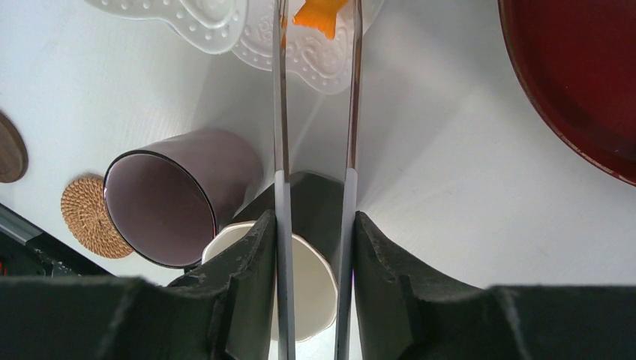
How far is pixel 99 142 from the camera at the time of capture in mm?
319

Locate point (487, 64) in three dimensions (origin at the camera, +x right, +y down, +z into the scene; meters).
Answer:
(0.111, -0.077, 0.212)

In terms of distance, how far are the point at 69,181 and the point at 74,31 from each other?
160mm

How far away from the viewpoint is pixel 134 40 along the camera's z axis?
10.59 inches

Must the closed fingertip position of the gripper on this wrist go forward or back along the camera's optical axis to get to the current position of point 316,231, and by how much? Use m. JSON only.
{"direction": "forward", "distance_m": 0.029}

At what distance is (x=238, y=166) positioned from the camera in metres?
0.246

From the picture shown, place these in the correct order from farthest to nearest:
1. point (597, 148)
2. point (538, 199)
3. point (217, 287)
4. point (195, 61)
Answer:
point (195, 61) > point (538, 199) > point (597, 148) > point (217, 287)

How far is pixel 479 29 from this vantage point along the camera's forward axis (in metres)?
0.207

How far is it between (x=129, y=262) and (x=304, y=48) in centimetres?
31.5

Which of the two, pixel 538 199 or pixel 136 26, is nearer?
pixel 538 199

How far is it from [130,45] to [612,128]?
364 mm

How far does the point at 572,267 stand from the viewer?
0.813 ft

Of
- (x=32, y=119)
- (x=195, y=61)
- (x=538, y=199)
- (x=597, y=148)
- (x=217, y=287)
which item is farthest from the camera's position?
(x=32, y=119)

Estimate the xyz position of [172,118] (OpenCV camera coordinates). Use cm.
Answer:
(-13.2, -5.5, 28.8)

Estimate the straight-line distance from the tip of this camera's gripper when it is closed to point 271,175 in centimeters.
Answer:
14.2

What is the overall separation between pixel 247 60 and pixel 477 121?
0.553ft

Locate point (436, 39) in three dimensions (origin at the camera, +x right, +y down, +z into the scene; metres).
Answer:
(0.077, -0.094, 0.215)

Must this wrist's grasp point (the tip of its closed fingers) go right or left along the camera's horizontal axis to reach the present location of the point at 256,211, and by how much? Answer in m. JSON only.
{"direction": "left", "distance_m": 0.035}

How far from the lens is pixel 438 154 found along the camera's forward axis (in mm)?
242

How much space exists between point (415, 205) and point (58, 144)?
0.362 meters

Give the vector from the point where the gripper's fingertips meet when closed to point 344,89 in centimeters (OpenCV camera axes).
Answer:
(1.9, -8.4, 9.0)

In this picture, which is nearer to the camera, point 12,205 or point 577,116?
point 577,116

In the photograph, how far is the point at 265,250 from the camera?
0.100m

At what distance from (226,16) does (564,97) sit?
212mm

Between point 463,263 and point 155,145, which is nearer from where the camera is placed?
point 155,145

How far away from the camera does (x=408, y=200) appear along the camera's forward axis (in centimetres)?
26.1

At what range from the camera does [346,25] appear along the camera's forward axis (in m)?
0.222
